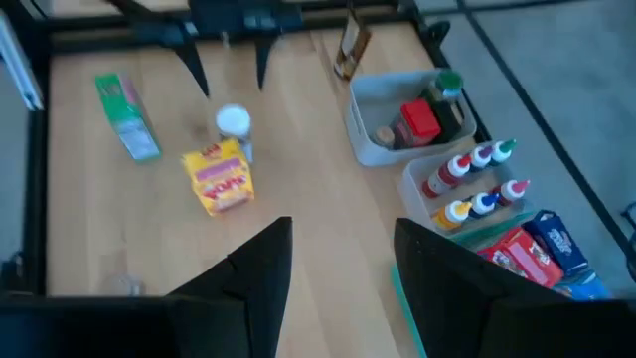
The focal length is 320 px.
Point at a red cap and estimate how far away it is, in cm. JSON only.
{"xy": [418, 114], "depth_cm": 51.5}
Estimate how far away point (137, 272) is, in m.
0.437
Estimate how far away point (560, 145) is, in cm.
175.6
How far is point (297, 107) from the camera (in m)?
0.589
